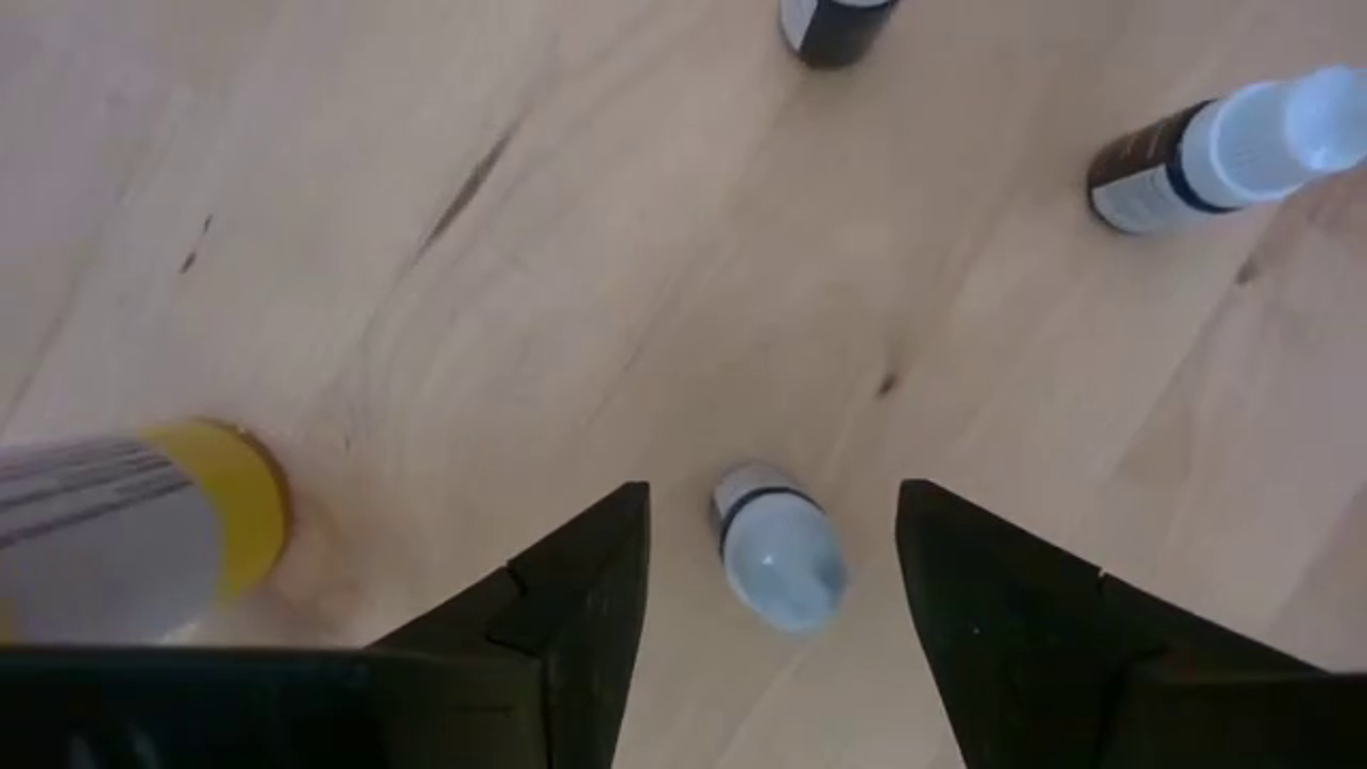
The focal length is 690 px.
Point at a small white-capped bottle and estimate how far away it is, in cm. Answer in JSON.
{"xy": [1231, 152], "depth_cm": 10.7}
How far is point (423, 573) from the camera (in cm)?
13.2
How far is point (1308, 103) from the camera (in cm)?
9.9
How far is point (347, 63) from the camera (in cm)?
12.4
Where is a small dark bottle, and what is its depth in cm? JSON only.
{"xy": [842, 39], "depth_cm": 11.9}
